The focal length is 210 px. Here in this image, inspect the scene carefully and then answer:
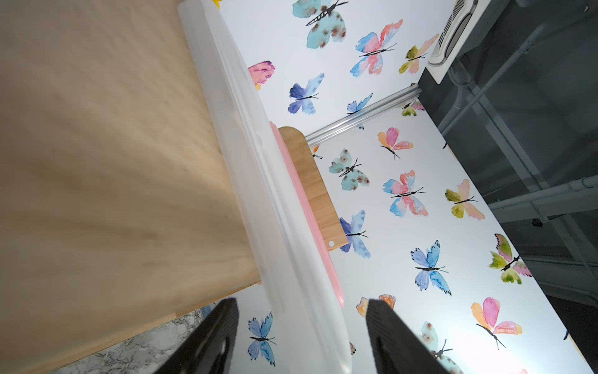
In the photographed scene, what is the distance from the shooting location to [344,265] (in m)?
0.675

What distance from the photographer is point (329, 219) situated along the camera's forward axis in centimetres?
29.7

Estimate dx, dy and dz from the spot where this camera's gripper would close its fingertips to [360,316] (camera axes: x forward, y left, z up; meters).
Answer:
(0.537, -0.178, -0.305)

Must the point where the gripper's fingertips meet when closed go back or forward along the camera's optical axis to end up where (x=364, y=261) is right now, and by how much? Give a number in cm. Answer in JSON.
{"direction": "forward", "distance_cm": 57.2}

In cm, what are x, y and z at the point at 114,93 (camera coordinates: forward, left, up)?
(7.2, 6.4, 3.1)

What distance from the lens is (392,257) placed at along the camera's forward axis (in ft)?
2.144

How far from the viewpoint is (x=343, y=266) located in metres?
0.675

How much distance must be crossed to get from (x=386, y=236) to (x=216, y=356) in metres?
0.671

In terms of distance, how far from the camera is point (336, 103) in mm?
691

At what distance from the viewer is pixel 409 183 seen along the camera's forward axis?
0.698 metres

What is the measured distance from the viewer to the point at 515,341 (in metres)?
0.544

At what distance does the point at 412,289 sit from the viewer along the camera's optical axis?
0.622 m

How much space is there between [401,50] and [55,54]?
73.0 cm

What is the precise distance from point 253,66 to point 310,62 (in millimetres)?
146

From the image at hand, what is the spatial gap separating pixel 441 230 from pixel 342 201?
0.310 meters

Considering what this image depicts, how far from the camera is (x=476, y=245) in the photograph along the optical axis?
616mm

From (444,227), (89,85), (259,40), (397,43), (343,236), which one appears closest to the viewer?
(89,85)

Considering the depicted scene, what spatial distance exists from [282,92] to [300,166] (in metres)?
0.332

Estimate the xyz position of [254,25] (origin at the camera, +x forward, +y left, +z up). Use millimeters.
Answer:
(402, 91, 297)

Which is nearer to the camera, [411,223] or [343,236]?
[343,236]

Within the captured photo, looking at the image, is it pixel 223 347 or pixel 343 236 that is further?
pixel 343 236

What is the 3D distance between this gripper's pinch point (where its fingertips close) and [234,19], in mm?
458

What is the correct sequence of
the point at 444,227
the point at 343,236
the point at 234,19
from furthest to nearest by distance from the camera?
the point at 444,227, the point at 234,19, the point at 343,236

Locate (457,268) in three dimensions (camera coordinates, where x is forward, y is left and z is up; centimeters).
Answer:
(61.2, -45.5, -21.3)

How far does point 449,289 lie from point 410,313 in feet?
0.425

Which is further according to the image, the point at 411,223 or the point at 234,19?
the point at 411,223

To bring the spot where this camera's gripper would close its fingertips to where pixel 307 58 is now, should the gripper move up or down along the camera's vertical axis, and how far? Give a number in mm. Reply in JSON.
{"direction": "up", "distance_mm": 351}
